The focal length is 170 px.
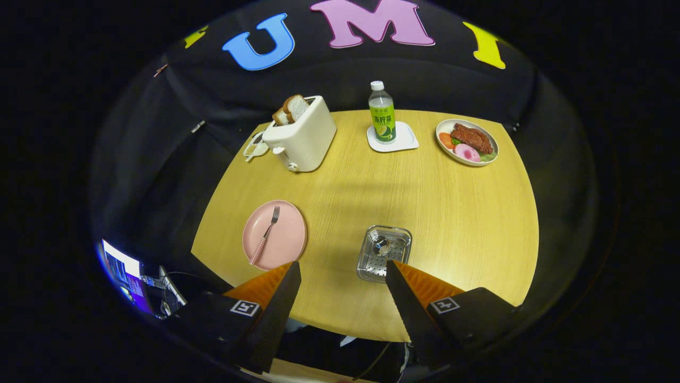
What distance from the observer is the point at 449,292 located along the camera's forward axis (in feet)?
0.263

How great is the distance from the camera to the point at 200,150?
75.2cm

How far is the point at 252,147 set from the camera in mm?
655

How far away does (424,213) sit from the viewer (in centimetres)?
34.5

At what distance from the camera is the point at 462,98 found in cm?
44.6

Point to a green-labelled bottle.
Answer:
(382, 115)

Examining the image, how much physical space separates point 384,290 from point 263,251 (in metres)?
0.310

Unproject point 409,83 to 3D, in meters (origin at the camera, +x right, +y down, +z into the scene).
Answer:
(0.240, -0.487, 0.474)

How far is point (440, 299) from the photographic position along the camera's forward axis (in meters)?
0.075

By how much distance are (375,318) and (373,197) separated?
0.306m

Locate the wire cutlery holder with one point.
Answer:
(368,261)

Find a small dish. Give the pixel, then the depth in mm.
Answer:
[256,146], 648 mm

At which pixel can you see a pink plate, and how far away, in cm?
(285, 242), 39.4 cm

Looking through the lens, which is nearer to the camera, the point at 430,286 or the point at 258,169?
the point at 430,286

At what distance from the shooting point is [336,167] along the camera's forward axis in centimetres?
48.1

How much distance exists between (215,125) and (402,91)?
3.485 feet

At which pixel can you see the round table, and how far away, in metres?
(457,224), 0.310 metres

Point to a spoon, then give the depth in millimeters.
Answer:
[382,245], 304 millimeters

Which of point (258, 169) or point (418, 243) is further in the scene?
point (258, 169)

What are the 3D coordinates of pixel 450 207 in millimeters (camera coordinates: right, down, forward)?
(233, 23, 333)

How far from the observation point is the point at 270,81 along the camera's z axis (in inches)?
21.19

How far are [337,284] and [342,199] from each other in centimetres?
22.5

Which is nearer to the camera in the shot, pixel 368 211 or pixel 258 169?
pixel 368 211
